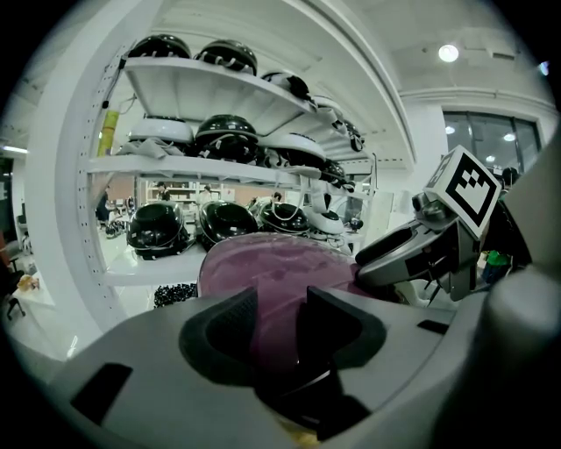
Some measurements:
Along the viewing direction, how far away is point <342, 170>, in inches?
Roughly 32.0 inches.
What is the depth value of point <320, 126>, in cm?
Approximately 78.3 centimetres.
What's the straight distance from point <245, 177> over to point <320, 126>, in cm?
Somewhere around 69.5 centimetres.
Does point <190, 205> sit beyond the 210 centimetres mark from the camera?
yes
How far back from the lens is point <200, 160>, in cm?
39.1 centimetres.
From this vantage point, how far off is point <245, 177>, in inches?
Maybe 19.7 inches.
